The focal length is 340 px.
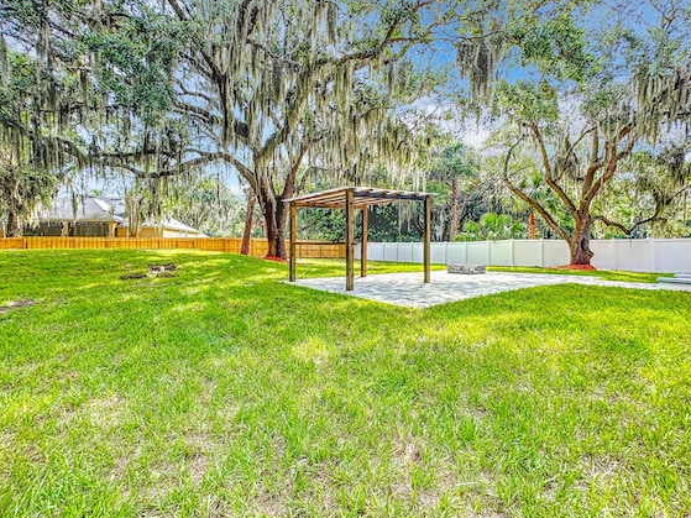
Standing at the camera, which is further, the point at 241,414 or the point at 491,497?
the point at 241,414

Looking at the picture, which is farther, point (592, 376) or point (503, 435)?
point (592, 376)

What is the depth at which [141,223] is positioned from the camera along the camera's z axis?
40.6 feet

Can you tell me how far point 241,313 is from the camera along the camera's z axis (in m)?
4.06

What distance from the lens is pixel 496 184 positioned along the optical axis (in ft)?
45.8

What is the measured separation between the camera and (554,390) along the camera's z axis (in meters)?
2.04

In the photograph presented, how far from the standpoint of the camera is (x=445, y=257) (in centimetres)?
1468

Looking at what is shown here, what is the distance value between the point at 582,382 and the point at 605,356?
0.66m

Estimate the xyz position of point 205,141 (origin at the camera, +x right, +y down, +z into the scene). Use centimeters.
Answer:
(-389, -327, 941)

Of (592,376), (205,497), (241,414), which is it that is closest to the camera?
(205,497)

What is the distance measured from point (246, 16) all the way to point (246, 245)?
942 centimetres

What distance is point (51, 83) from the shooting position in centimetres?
637

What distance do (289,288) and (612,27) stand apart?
1016 cm

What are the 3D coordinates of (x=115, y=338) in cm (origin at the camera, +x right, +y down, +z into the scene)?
(-210, 72, 309)

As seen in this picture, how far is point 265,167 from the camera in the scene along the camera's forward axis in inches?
369

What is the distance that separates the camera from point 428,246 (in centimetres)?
681

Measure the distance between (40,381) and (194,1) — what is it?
7675 mm

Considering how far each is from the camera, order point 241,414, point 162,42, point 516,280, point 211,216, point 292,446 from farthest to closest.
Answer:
1. point 211,216
2. point 516,280
3. point 162,42
4. point 241,414
5. point 292,446

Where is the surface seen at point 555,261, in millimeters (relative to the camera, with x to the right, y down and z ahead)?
(7664, 86, 12255)

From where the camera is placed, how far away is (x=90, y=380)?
7.12 ft

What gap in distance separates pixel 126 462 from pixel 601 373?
109 inches

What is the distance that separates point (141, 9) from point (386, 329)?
7.45 m

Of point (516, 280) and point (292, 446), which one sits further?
point (516, 280)
